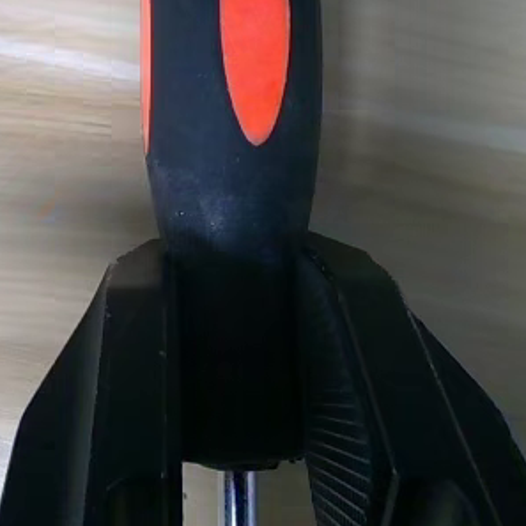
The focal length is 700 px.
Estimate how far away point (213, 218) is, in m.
0.086
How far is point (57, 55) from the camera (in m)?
0.117
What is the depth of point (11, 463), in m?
0.064
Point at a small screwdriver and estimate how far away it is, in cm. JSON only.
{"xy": [234, 36], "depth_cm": 8.6}
